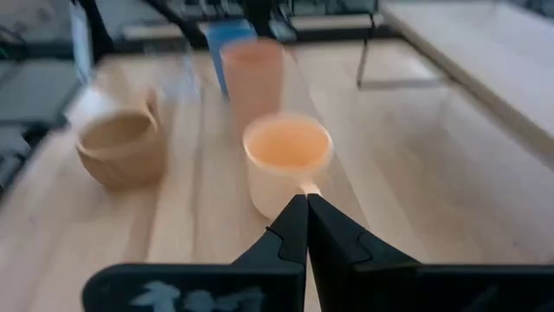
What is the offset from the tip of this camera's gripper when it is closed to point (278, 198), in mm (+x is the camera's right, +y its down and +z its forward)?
(-11, 21, 157)

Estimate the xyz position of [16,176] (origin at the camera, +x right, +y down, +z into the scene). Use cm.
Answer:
(-33.9, 2.4, 35.7)

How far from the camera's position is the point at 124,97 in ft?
1.65

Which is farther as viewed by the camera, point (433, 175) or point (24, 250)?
point (433, 175)

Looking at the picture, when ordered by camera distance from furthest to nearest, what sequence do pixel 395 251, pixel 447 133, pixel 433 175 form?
pixel 447 133 → pixel 433 175 → pixel 395 251

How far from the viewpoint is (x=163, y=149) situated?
350 millimetres

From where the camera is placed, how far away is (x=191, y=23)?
61.5 cm

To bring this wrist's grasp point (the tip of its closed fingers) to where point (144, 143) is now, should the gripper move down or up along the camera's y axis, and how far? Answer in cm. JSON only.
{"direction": "up", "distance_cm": 3.4}

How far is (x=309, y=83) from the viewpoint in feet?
1.78

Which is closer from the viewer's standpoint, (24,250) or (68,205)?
(24,250)

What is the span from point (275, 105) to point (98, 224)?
24.5cm

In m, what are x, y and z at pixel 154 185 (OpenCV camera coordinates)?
(-0.154, 0.035, 0.347)

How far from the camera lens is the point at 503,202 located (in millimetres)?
332

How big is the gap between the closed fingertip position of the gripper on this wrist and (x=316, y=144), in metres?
0.19

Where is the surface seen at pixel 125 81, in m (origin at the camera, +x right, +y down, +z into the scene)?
(-0.301, -0.151, 0.549)

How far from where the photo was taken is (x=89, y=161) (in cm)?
30.2

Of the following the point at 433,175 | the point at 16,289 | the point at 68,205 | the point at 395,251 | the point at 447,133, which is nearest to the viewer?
the point at 395,251

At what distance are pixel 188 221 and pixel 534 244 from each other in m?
0.37

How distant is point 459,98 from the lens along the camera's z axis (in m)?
0.51

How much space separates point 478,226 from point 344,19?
67.6cm

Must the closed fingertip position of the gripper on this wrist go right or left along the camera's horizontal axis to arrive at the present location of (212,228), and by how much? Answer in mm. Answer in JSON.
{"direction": "left", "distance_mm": 82}

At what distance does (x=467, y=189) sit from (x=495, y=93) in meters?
0.16

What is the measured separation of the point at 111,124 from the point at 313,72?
0.39 metres

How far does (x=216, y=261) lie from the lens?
275 mm

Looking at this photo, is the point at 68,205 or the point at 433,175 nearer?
the point at 68,205

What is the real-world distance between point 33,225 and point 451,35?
20.72 inches

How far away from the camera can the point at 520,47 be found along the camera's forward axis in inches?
12.04
